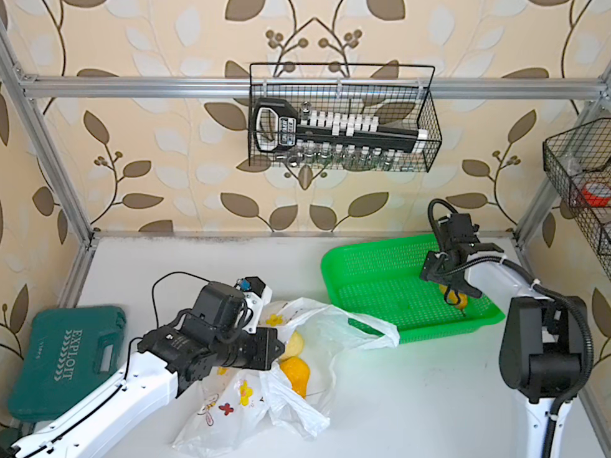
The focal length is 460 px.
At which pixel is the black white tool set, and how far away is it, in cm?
(280, 125), 85.5 cm
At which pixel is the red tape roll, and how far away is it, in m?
(596, 194), 0.828 m
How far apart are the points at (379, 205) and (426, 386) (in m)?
0.49
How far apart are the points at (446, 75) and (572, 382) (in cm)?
64.9
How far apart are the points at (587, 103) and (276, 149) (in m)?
0.67
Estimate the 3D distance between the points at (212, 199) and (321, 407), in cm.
59.8
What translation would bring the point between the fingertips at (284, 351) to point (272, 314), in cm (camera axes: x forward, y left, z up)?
7.5, 2.2, 5.8
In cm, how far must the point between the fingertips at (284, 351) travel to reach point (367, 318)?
16.7
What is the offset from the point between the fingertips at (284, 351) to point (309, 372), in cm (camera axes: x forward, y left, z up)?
14.5, -5.3, -6.7
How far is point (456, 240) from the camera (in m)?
0.87
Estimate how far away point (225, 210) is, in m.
1.21
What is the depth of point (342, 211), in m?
1.23
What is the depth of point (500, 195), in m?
1.18
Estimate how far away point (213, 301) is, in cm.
62.1
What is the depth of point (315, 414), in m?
0.71
